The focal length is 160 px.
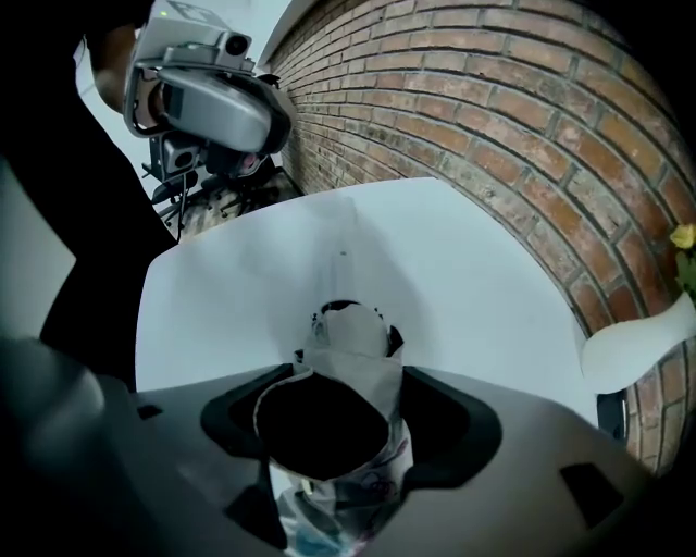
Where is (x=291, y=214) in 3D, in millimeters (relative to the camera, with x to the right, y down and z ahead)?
(-79, -97, 215)

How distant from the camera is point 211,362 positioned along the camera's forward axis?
0.373ft

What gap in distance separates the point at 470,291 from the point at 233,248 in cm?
29.3

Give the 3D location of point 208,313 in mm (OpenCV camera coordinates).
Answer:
(-142, 31, 137)

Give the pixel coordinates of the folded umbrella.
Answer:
(350, 332)

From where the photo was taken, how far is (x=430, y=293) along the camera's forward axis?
0.541 feet

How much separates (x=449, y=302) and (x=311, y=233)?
17.9 centimetres

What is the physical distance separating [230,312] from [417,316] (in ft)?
0.598

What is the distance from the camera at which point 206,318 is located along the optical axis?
13.4cm

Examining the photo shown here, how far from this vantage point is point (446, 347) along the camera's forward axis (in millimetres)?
134

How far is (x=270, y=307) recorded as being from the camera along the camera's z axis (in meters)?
0.145

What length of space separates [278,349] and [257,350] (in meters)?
0.020

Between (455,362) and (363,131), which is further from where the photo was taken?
(363,131)

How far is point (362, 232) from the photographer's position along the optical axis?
0.674 feet

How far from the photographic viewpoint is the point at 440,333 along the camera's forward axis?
0.465 ft

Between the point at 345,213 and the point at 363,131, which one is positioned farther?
the point at 363,131

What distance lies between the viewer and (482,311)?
15.4 cm
